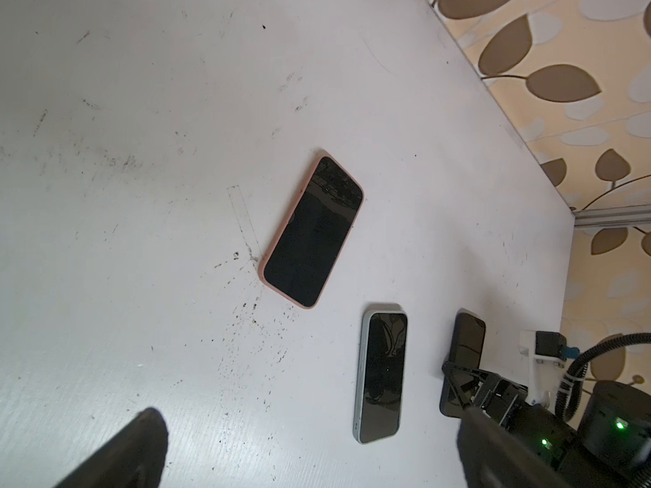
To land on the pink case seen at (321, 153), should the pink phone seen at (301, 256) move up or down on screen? Up.
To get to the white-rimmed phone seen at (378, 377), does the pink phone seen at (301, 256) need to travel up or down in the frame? Down.
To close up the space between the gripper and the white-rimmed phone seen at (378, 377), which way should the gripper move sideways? Right.
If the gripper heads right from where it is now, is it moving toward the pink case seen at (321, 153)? Yes.
